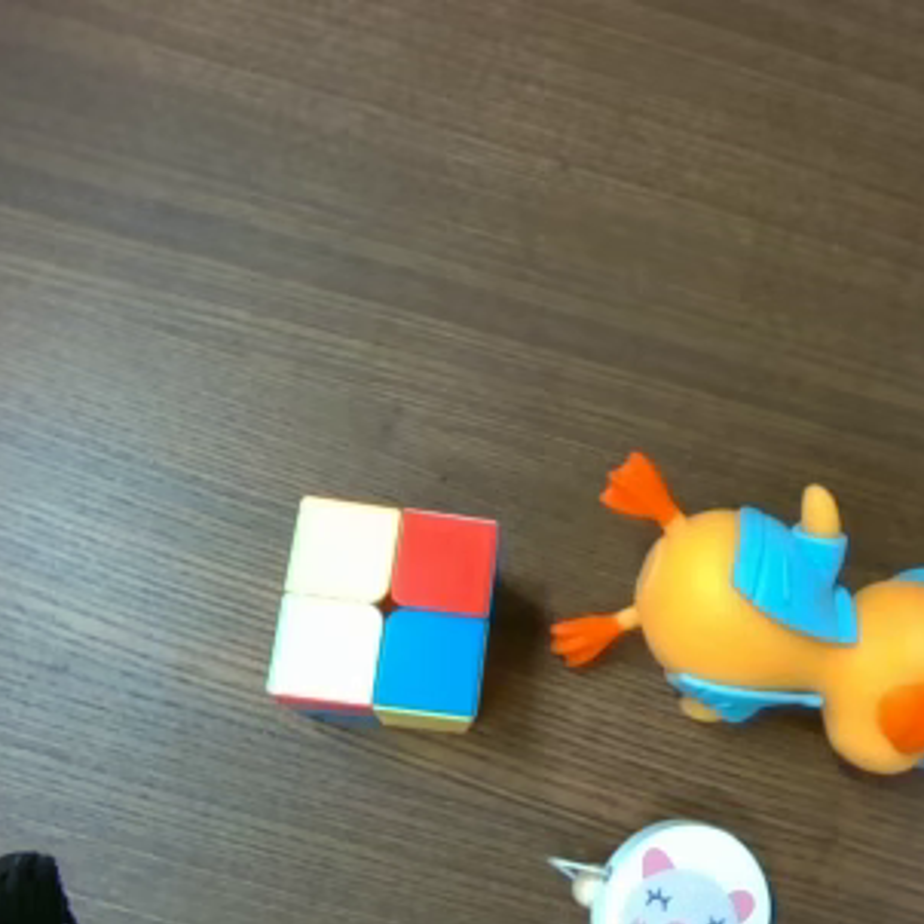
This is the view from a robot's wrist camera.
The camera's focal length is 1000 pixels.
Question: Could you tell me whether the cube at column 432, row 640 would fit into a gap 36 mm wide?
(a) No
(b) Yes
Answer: b

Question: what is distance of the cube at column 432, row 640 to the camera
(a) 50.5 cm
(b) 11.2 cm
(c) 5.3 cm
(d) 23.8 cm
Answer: d

